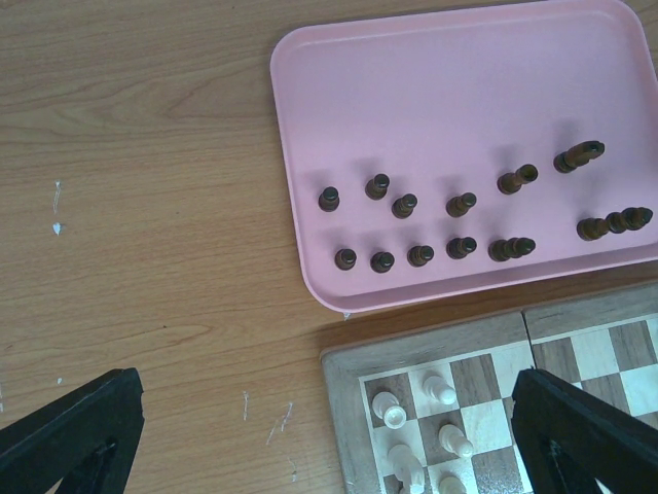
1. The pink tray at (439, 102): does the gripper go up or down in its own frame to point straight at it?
up
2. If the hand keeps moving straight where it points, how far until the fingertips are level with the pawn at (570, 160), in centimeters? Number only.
23
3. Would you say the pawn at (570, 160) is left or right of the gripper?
right
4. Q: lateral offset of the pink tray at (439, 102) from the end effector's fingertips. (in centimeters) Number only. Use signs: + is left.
-9
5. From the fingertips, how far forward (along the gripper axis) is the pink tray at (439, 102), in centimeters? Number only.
27
